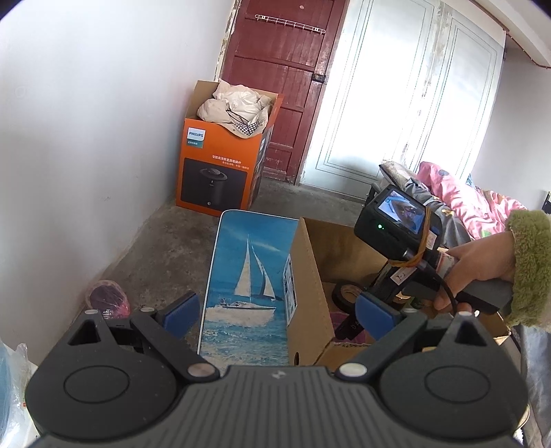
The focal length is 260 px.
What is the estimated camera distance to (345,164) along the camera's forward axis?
81.08 inches

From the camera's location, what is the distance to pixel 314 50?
1579 millimetres

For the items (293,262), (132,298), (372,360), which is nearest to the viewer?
(372,360)

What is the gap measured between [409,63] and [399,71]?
12.7 cm

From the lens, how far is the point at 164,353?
6.3cm

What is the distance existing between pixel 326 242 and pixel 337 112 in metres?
1.800

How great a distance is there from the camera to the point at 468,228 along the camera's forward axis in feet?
2.530

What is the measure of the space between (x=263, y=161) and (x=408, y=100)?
4.472 ft

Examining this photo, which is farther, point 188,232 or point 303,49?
point 303,49

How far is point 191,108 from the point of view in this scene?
1.170 metres

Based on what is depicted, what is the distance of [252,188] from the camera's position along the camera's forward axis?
4.789 ft

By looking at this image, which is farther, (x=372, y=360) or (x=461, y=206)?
(x=461, y=206)

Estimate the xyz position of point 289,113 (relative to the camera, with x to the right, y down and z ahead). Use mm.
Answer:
(92, -955, 1860)

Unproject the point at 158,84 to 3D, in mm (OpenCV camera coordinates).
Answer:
(-529, -673, 917)

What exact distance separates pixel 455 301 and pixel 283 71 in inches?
78.39

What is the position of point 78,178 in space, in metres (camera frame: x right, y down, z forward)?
(-0.610, -0.176, 0.600)

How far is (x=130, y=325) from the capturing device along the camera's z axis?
8.0cm

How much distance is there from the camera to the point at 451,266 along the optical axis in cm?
21.0

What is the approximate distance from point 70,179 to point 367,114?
202.0 cm

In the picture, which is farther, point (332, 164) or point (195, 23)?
point (332, 164)

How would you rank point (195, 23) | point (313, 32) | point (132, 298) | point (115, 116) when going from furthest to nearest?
point (313, 32) → point (195, 23) → point (132, 298) → point (115, 116)

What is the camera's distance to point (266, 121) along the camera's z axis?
1.151 m

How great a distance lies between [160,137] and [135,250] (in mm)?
561
